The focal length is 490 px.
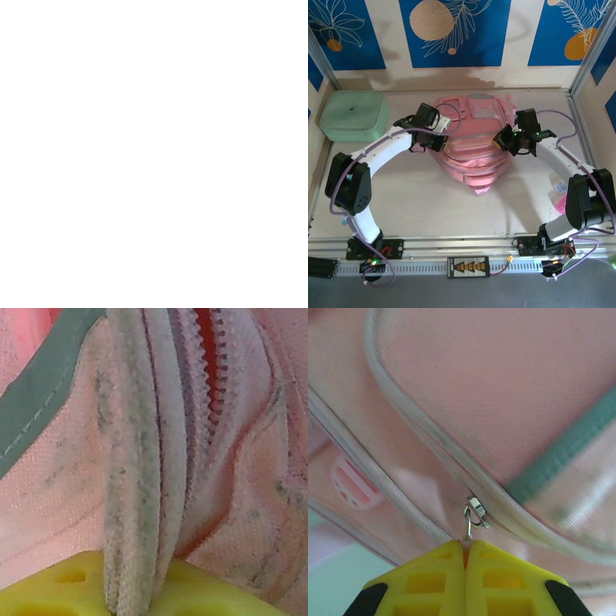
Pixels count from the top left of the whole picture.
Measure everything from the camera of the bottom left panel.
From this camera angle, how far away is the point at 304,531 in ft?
0.30

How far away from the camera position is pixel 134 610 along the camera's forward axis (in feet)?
0.23

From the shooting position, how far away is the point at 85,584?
0.261ft

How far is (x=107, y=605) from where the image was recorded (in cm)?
7.3

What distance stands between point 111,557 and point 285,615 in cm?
2.6

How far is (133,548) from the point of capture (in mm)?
69

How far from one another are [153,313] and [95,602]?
0.04m

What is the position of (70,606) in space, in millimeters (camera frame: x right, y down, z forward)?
(-12, 21, 74)

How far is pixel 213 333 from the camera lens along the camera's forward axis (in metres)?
0.07

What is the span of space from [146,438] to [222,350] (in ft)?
0.06

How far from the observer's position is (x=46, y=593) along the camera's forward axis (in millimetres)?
77

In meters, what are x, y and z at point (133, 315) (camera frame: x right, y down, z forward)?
(-0.003, -0.019, 0.063)

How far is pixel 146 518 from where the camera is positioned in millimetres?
68

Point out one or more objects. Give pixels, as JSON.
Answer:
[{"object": "pink zip", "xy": [201, 345]}]
